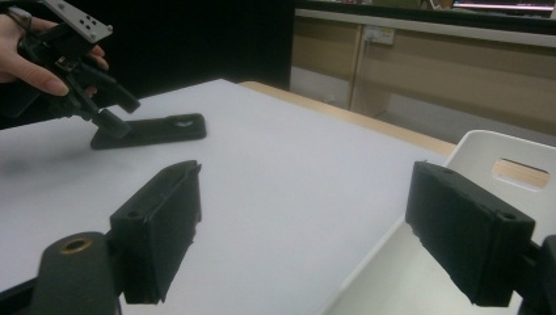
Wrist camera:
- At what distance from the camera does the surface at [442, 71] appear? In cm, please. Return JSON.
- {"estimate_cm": 149.6}
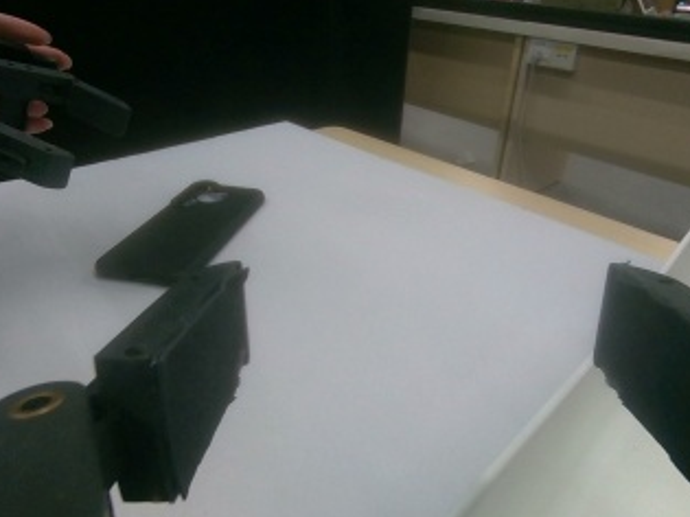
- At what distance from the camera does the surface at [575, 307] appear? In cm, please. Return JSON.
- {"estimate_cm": 33.4}
